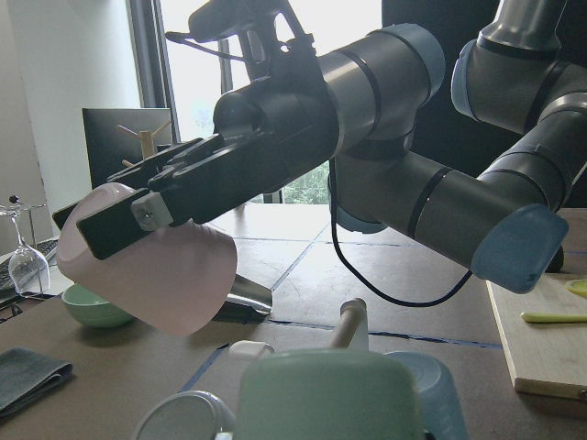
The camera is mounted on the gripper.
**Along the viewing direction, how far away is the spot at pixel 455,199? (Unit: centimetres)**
33.0 centimetres.

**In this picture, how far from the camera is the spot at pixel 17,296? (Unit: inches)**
38.9 inches.

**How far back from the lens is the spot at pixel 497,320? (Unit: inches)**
24.1 inches.

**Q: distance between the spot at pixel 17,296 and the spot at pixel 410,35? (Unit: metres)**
1.033 metres.

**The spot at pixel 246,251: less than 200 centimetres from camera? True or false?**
True.

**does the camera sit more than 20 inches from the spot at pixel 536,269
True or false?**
False.

